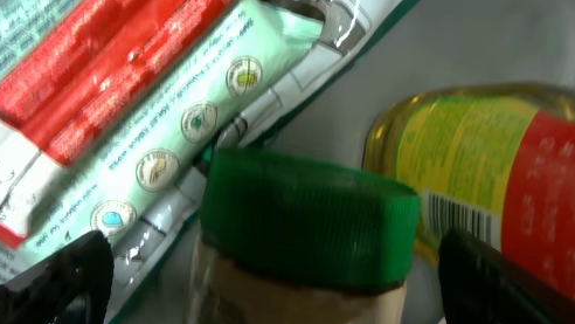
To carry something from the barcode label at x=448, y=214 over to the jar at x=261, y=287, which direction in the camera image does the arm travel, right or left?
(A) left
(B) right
(A) left
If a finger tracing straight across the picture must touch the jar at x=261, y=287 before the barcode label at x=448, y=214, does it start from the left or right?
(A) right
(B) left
(B) left
